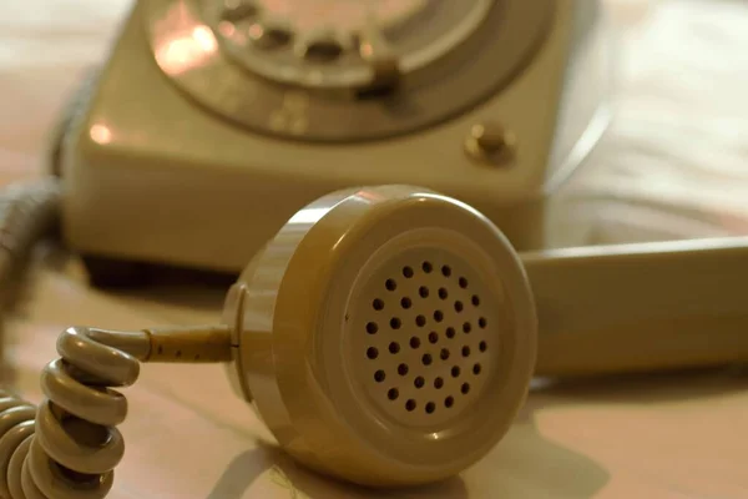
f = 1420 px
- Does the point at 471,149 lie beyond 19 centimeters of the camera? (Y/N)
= Y.
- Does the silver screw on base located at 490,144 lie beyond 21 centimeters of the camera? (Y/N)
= Y.
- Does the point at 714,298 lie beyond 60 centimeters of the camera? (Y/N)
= N.
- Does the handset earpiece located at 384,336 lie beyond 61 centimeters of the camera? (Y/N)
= N.
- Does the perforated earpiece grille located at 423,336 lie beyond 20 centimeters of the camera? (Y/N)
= Y.
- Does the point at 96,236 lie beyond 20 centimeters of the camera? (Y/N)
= Y.
